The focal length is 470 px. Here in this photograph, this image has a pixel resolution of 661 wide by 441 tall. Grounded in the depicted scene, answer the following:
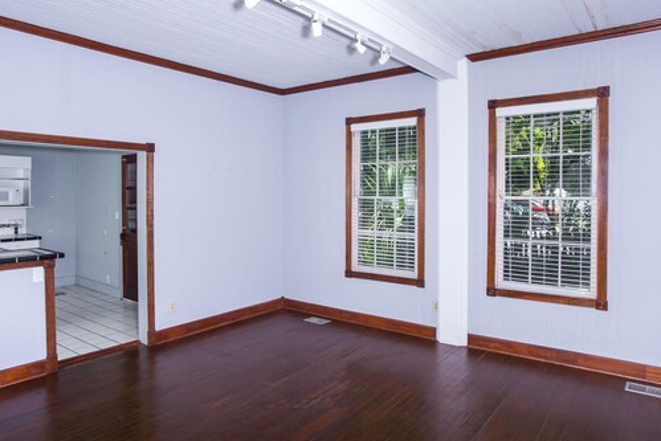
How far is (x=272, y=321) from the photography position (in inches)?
224

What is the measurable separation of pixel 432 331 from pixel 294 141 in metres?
2.92

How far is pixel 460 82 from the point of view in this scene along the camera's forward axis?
465cm

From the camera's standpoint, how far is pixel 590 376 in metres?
4.06

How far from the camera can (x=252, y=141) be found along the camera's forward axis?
581cm

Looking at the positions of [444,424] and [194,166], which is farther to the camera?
[194,166]

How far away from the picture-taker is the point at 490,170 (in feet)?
15.1

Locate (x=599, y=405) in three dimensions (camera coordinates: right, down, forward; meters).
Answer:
(1.94, 1.34, 3.53)

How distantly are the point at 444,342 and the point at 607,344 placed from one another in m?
1.43

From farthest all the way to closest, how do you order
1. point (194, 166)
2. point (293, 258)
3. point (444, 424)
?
1. point (293, 258)
2. point (194, 166)
3. point (444, 424)

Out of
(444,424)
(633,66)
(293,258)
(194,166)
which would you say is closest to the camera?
(444,424)

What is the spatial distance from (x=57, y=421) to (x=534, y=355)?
3.95m

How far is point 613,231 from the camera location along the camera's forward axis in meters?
4.07

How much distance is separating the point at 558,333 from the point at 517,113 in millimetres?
2046

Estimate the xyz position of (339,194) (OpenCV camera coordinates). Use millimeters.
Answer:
(110, -329, 5728)

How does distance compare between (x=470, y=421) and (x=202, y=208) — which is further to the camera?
(x=202, y=208)

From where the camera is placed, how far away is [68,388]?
12.2 ft

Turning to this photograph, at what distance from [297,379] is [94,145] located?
2755mm

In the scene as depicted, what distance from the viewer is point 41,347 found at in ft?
12.9

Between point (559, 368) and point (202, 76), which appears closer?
point (559, 368)

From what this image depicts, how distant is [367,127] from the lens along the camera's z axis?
17.8 ft

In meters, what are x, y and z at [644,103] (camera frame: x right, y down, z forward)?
(2.57, -0.96, 3.89)

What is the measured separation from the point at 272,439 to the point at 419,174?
3.07m
